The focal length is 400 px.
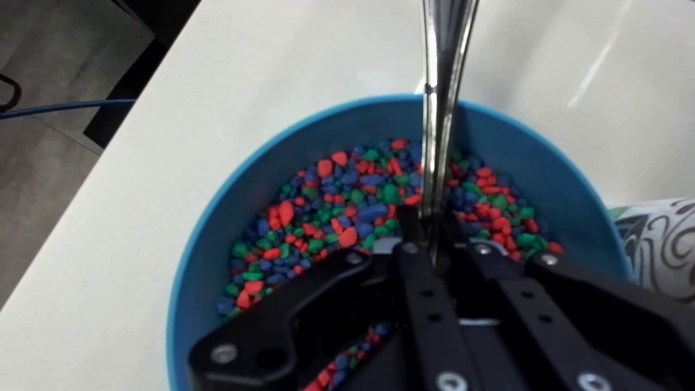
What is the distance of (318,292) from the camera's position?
10.4 cm

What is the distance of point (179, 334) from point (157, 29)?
76.2cm

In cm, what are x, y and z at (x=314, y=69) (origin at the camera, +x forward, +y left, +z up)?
(20.5, 1.8, 6.6)

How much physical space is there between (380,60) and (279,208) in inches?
3.86

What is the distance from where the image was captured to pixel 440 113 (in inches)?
5.56

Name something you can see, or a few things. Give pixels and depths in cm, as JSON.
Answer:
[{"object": "blue bowl", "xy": [320, 136], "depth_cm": 15.1}, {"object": "metal utensil", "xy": [439, 106], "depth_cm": 14.0}]

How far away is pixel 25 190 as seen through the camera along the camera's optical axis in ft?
3.206

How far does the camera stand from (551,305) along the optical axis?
93mm

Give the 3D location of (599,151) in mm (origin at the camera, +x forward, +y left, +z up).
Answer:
(220, -137, 25)

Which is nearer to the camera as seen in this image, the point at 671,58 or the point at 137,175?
the point at 137,175

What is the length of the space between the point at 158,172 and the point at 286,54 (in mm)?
88

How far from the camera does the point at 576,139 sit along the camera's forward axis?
0.218 meters

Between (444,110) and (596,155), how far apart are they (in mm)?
130

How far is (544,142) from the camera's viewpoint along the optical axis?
0.488 feet

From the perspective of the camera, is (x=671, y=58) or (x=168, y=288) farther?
(x=671, y=58)

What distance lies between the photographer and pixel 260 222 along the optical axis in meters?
0.162

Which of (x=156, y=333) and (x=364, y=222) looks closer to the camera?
(x=364, y=222)

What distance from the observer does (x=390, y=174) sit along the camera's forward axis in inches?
6.65
